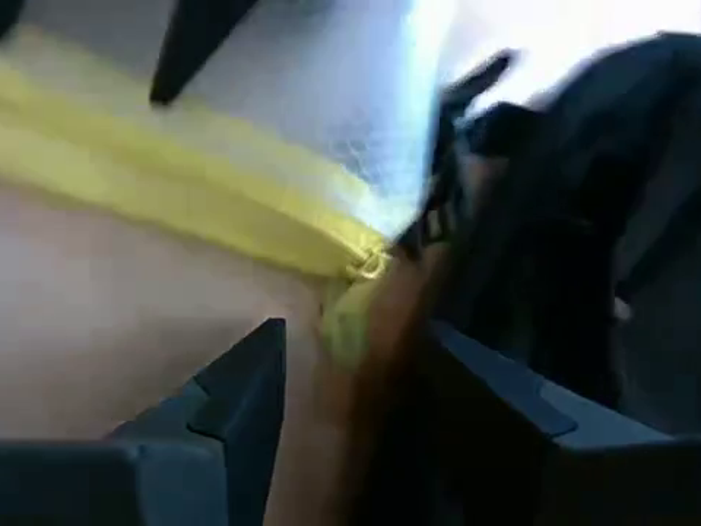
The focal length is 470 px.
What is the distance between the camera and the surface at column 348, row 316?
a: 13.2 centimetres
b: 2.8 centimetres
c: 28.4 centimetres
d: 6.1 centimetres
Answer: a: 13.2 centimetres
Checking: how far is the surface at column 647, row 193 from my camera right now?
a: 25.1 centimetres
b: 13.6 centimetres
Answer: b: 13.6 centimetres
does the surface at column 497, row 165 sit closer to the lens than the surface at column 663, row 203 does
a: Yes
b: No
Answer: b: No
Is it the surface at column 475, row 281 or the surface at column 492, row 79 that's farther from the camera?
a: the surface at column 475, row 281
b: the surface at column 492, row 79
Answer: b: the surface at column 492, row 79
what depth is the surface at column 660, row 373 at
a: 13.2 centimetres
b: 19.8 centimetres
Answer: a: 13.2 centimetres
